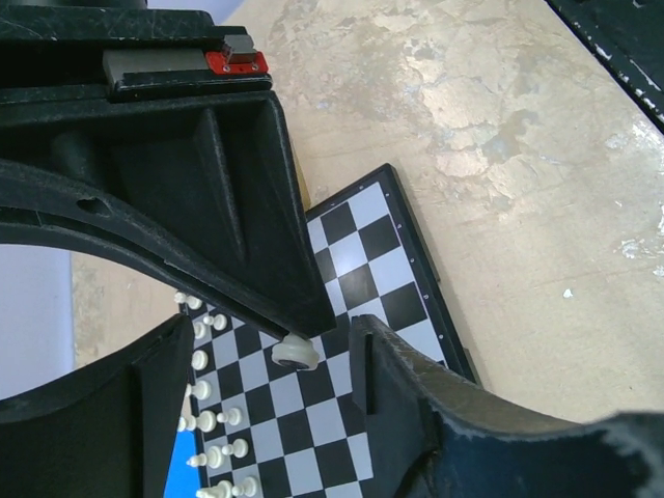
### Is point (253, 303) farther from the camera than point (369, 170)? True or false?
false

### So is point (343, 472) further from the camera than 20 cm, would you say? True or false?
true

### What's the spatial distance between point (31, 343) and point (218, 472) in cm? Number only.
40.0

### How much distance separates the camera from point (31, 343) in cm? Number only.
61.7

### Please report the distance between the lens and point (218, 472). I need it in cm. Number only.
40.8

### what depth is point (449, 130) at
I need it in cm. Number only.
38.7

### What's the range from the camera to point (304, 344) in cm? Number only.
14.8

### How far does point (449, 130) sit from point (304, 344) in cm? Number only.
29.4

